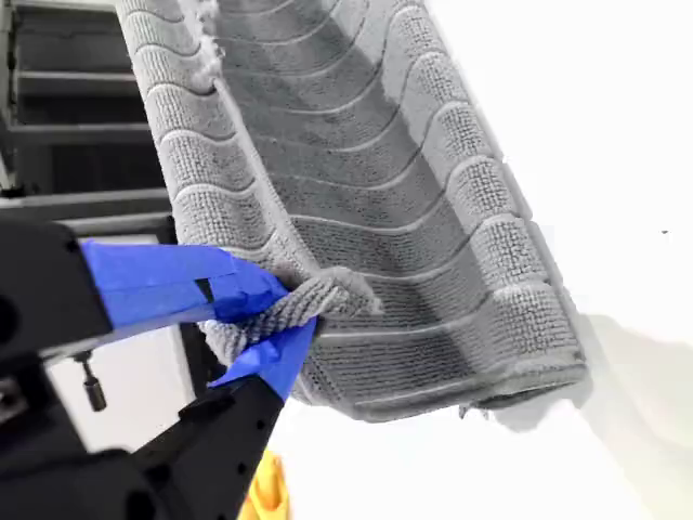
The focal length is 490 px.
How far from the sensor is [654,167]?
13.6 centimetres

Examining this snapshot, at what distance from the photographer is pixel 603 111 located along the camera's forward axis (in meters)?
0.15

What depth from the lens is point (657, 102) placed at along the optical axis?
132 millimetres

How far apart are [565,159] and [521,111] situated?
0.080 feet

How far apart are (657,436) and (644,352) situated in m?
0.03

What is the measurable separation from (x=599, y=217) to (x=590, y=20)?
0.06 meters

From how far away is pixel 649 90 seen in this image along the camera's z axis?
13.4cm

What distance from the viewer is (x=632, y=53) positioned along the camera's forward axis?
0.446 ft

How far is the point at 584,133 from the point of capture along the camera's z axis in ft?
0.50

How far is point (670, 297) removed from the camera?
139 millimetres

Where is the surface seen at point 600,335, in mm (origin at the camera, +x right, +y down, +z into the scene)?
(79, 24, 157)

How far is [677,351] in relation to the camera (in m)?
0.14

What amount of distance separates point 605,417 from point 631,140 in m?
0.09

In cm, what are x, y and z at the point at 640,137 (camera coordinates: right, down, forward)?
(8.1, -3.4, 13.8)
